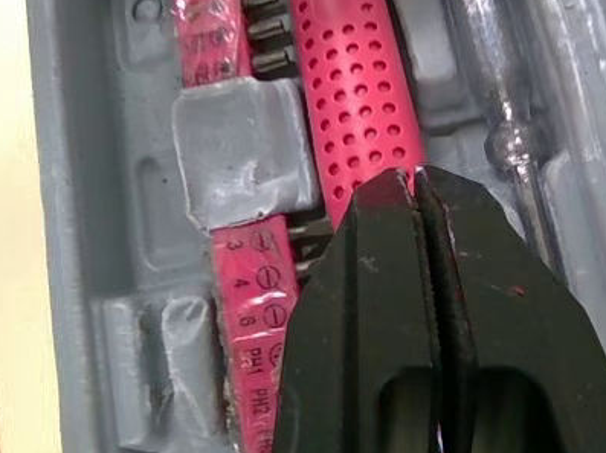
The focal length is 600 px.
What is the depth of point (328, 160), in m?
0.119
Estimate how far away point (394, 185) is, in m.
0.092
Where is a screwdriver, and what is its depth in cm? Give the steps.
Location: (495, 66)
Endpoints: (467, 76), (526, 61)
Apparent size = √((526 − 467)² + (76 − 61)²) = 61 px
True size ≈ 1.2 cm
Depth = focal length × true size / apparent size = 600 × 1.2 / 61 = 11.8 cm
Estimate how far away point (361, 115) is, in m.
0.119
